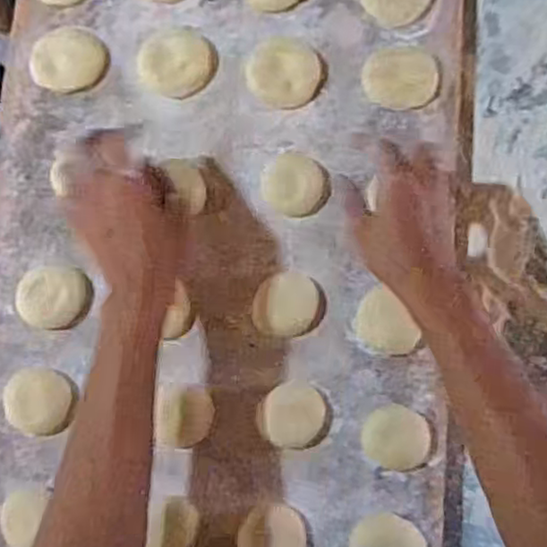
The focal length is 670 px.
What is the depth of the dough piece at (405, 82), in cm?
62.0
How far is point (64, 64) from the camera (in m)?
0.613
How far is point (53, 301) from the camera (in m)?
0.577
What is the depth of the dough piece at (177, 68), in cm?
61.7
